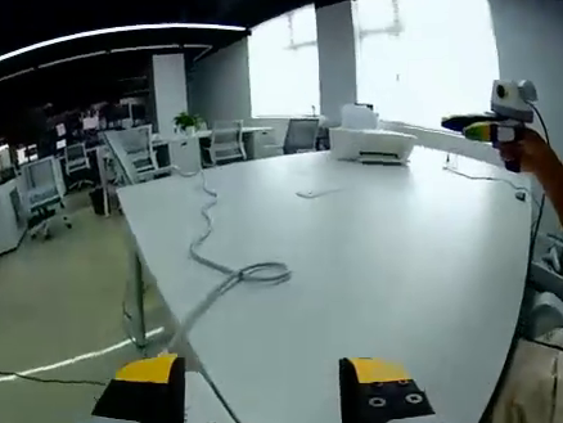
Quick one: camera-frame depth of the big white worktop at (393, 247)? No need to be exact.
Maybe 47 cm.
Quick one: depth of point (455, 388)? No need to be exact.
Maybe 18 cm.
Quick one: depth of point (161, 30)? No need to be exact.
Maybe 366 cm.
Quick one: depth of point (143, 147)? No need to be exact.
Maybe 276 cm.
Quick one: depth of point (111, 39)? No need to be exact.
Maybe 324 cm.
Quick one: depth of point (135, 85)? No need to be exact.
Maybe 477 cm.
